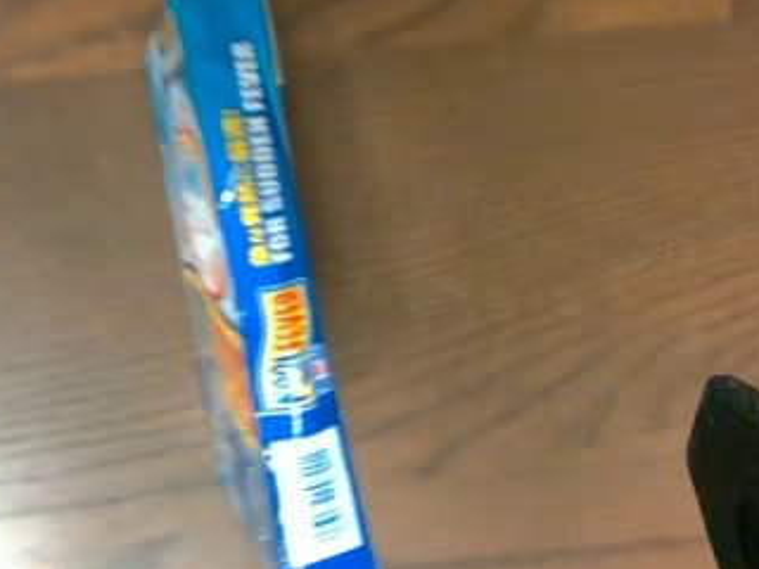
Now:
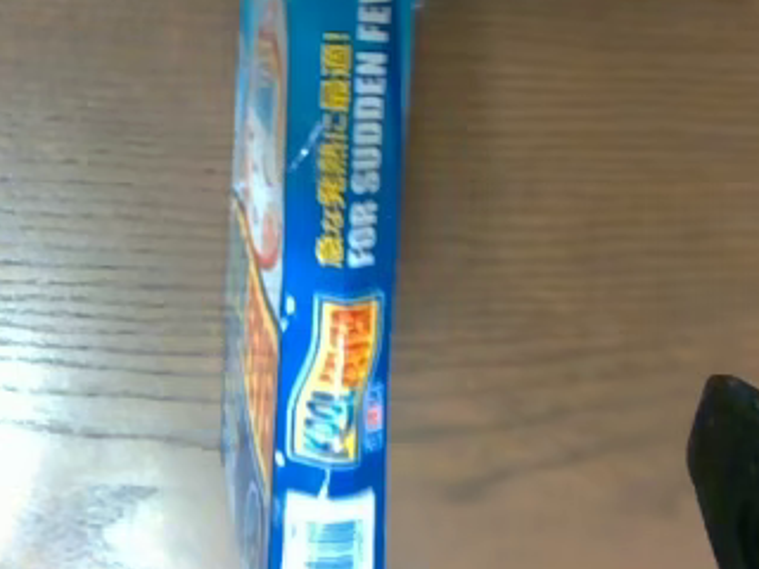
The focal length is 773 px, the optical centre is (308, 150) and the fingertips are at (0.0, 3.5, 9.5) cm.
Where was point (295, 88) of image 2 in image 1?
[211, 155]
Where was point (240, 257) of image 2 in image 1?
[199, 308]
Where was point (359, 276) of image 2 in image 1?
[284, 268]
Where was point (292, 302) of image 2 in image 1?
[244, 306]
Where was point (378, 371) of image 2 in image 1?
[315, 335]
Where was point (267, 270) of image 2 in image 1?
[221, 299]
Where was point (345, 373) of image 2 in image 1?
[291, 339]
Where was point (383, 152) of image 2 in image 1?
[280, 182]
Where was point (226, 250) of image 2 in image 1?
[187, 313]
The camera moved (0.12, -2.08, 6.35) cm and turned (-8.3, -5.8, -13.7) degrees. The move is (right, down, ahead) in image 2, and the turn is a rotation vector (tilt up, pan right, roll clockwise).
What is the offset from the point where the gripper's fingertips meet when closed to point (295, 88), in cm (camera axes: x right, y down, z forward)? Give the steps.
Match in image 1: (211, 155)
Lens distortion: small
With the camera's turn undone = (211, 155) rotated by (8.3, 5.8, 13.7) degrees = (303, 30)
Disparity in y = 30 - 88 = -58 px
Pixels from centre = 30 - 150 = -120 px
Depth = (focal length * move down - pixels from centre * move ahead) / disparity = (773 * (-2.08) - (-120) * 6.35) / (-58) = (-1607.84 - (-762)) / (-58) = -845.84 / (-58) = 14.6 cm
Right of the camera = (x - centre x) * depth / focal length = (295 - 308) * 14.6 / 773 = -0.2 cm
Down from the camera = (y - centre y) * depth / focal length = (88 - 150) * 14.6 / 773 = -1.2 cm
Offset = (right, down, depth) - fingertips = (-0.2, -1.2, 14.6) - (0.0, 3.5, 9.5) = (-0.2, -4.7, 5.1) cm
If I closed now, would that point be between the fingertips? no
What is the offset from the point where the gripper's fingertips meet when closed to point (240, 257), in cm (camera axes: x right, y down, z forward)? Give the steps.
Match in image 1: (199, 308)
Lens distortion: small
With the camera's turn undone = (199, 308) rotated by (8.3, 5.8, 13.7) degrees = (258, 174)
Disparity in y = 174 - 257 = -83 px
Pixels from centre = 174 - 150 = 24 px
Depth = (focal length * move down - pixels from centre * move ahead) / disparity = (773 * (-2.08) - 24 * 6.35) / (-83) = (-1607.84 - 152.4) / (-83) = -1760.24 / (-83) = 21.2 cm
Right of the camera = (x - centre x) * depth / focal length = (240 - 308) * 21.2 / 773 = -1.9 cm
Down from the camera = (y - centre y) * depth / focal length = (257 - 150) * 21.2 / 773 = 2.9 cm
Offset = (right, down, depth) - fingertips = (-1.9, 2.9, 21.2) - (0.0, 3.5, 9.5) = (-1.9, -0.6, 11.7) cm
If I closed now, would that point be between the fingertips? no
